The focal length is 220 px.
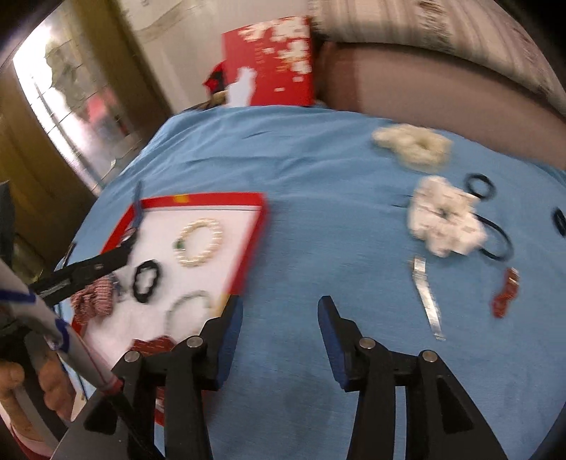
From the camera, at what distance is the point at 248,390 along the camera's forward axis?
154 mm

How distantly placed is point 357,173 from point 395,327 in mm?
202

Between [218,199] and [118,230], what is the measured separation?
0.20 m

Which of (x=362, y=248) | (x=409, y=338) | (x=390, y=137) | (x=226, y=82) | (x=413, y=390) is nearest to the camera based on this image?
(x=413, y=390)

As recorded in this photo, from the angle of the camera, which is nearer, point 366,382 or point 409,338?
point 366,382

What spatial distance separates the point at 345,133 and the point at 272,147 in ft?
0.44

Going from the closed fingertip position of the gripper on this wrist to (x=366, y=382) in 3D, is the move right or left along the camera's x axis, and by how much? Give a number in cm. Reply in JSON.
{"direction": "right", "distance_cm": 2.8}

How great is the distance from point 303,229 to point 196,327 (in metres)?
0.15

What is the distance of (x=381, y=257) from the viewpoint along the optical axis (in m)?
0.20

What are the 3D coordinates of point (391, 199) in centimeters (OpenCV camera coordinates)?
(13.4, -5.3, 23.2)

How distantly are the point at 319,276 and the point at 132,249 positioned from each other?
0.928ft

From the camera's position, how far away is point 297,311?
188mm

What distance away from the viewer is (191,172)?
37.8 centimetres

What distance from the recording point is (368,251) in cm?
20.3

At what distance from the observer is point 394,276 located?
183 millimetres

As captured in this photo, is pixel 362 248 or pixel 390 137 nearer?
pixel 362 248

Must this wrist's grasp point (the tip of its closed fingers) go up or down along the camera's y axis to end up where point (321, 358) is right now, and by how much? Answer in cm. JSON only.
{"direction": "down", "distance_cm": 5.9}

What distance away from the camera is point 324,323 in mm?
105

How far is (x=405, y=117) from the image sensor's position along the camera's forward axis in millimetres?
356

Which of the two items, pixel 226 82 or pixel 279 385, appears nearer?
pixel 279 385

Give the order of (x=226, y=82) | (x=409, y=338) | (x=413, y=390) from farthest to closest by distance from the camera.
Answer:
(x=226, y=82)
(x=409, y=338)
(x=413, y=390)

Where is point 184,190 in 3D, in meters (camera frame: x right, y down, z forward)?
(-0.167, -0.093, 0.346)

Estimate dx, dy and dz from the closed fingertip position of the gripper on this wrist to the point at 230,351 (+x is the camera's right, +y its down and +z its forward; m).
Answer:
(-0.022, 0.008, -0.048)

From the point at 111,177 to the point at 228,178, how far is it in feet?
2.73

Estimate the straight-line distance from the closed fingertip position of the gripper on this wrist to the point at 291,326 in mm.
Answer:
64

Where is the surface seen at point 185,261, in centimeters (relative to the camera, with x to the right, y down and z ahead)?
(-11.1, 2.1, 23.8)

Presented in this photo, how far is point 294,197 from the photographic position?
10.50 inches
